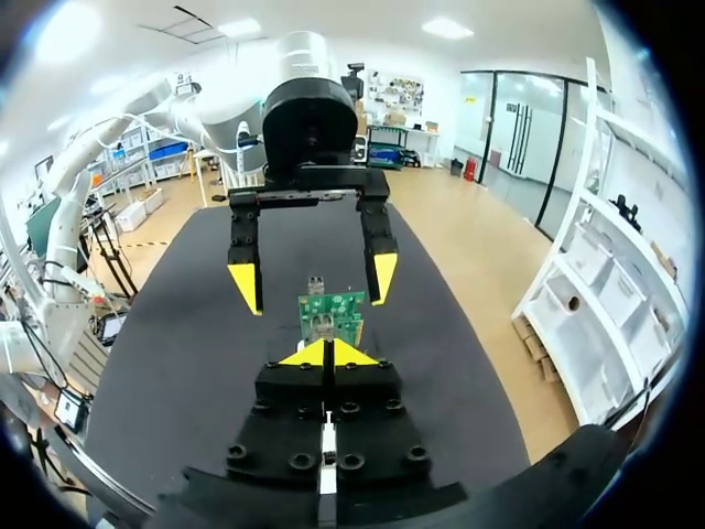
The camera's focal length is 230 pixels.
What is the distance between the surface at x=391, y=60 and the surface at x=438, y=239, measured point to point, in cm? 363.9 centimetres
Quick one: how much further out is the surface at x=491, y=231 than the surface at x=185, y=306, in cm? 180.7 centimetres
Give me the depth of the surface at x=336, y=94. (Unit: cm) 12.3 centimetres
